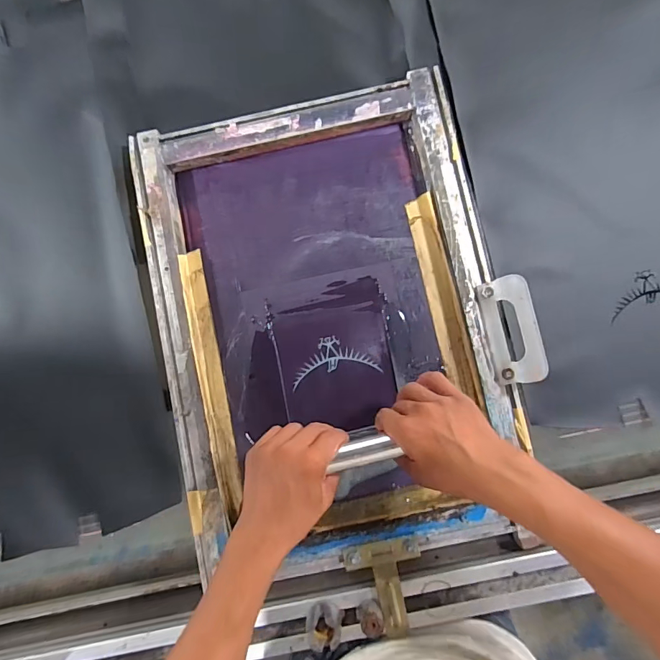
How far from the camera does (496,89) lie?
533 mm

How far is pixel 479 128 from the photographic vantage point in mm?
529

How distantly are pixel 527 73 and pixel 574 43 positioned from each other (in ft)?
0.220

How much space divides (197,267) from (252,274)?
0.238ft

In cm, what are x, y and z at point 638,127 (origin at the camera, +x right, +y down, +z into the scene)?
(37.4, -24.6, 51.0)

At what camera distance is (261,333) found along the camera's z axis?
521mm

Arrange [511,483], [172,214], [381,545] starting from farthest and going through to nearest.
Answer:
[172,214] → [381,545] → [511,483]

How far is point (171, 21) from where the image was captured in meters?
0.558

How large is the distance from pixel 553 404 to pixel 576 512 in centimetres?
22.3

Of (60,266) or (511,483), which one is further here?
(60,266)

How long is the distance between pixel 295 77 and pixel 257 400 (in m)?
0.418

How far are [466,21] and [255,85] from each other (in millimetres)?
288

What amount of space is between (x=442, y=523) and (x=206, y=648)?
10.67 inches

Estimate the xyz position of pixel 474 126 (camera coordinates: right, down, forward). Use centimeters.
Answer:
(18.4, -25.8, 53.0)

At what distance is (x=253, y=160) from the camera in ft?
1.747

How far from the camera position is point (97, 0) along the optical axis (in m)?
0.566

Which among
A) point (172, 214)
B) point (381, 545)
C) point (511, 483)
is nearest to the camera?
point (511, 483)

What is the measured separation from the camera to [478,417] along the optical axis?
0.383 m

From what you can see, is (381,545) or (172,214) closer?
(381,545)

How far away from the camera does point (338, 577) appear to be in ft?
1.601

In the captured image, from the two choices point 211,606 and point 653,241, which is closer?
point 211,606

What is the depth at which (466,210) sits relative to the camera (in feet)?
1.647

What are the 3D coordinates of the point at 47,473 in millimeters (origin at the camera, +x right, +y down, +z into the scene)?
(-354, 179, 513)
